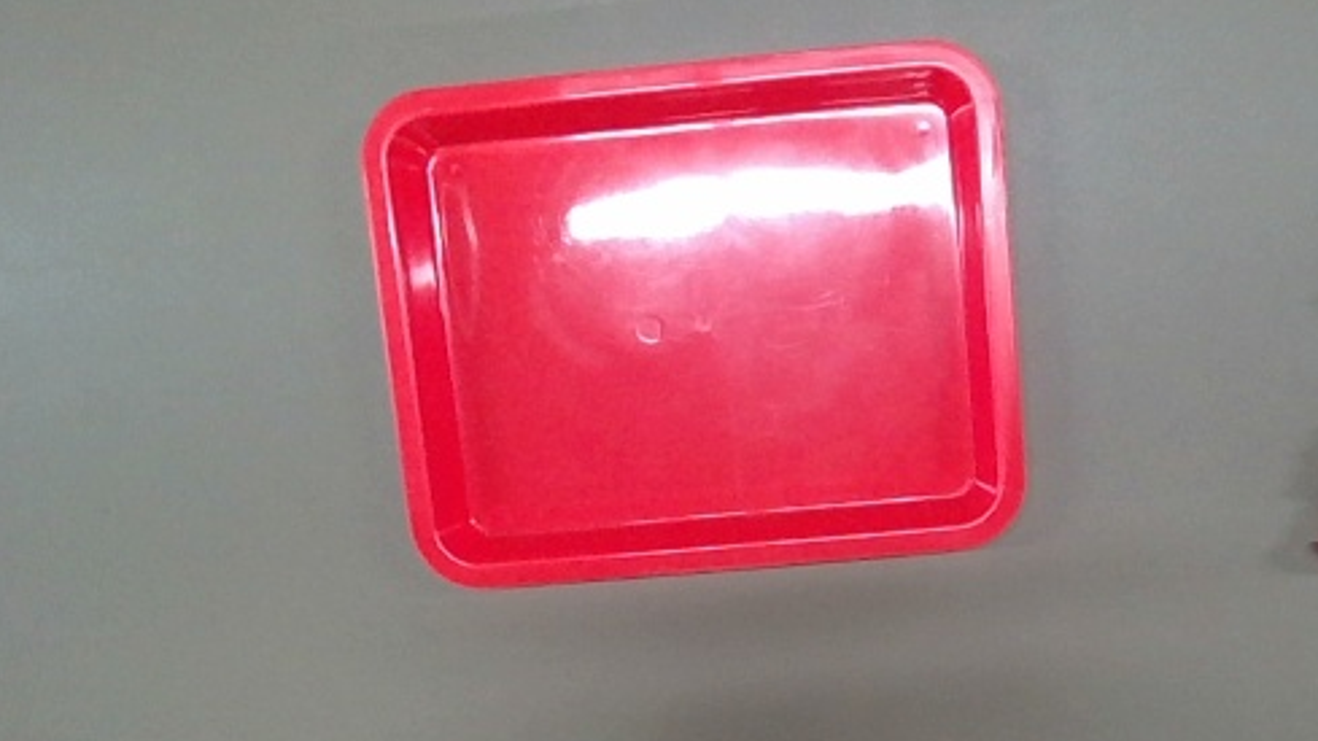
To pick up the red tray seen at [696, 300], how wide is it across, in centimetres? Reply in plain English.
It's about 32.8cm across.
